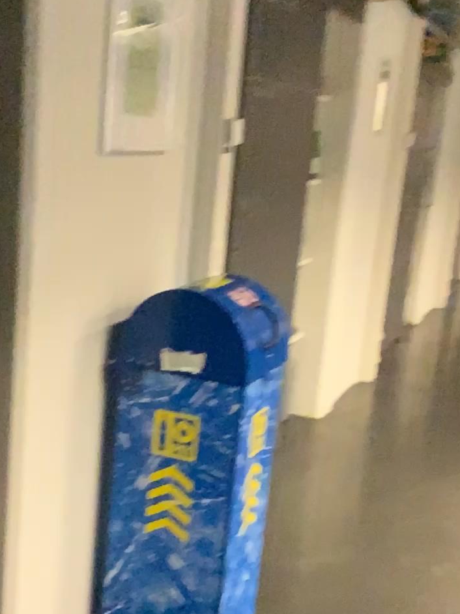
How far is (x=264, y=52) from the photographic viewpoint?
4144 millimetres

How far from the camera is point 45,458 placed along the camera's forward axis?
8.91 ft

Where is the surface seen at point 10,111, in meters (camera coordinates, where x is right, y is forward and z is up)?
(-0.49, 2.37, 0.44)

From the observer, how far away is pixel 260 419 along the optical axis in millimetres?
3037

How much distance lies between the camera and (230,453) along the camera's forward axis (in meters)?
2.83

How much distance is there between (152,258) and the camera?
318 centimetres

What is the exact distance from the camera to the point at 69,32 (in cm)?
249

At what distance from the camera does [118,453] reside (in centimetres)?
286

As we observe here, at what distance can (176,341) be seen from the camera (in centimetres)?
277

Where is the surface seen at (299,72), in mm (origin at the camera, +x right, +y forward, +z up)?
(288, 4454, 979)

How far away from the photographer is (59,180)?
8.39 feet
